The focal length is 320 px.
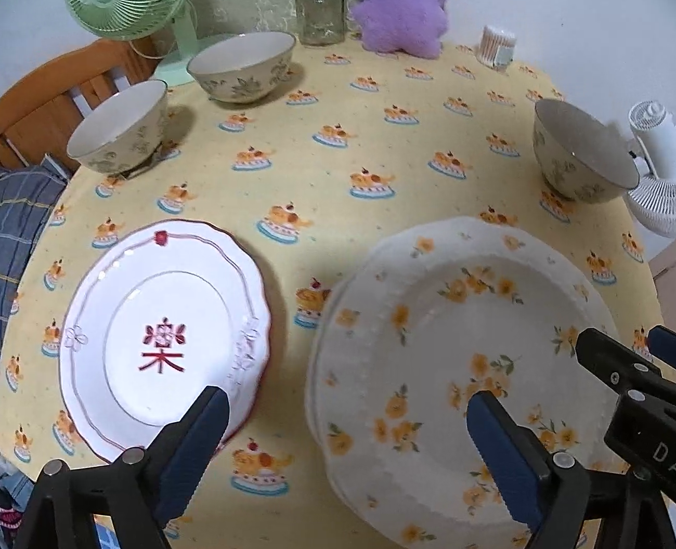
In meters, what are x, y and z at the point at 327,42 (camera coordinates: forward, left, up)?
(0.418, 0.019, 0.377)

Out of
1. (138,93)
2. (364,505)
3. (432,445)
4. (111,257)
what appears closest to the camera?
(364,505)

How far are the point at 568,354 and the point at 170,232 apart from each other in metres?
0.296

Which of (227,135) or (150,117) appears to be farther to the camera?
(227,135)

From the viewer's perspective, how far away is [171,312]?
211 millimetres

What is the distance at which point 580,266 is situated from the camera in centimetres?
22.9

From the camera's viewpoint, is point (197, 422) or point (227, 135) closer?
point (197, 422)

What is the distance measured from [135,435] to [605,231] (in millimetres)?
454

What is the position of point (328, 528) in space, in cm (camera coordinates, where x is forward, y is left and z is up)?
(14.8, 0.7, -15.2)

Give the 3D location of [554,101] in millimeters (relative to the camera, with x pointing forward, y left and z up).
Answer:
(243, -224, 190)

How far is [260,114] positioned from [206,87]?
0.072 meters

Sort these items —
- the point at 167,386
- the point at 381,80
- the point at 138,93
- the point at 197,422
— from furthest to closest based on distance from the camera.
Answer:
the point at 381,80 → the point at 138,93 → the point at 167,386 → the point at 197,422

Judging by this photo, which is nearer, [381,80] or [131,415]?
[131,415]

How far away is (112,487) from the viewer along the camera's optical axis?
0.049 m

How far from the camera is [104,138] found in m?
0.275

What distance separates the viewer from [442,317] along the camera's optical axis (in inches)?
7.55

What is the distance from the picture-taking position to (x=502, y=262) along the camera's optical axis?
18.9cm

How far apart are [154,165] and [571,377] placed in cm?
42.9

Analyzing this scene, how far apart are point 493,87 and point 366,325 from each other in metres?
0.416

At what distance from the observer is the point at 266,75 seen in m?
0.285

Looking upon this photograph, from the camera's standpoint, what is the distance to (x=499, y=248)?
189 mm

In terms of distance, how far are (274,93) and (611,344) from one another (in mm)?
409

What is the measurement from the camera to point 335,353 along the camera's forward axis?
0.528 ft
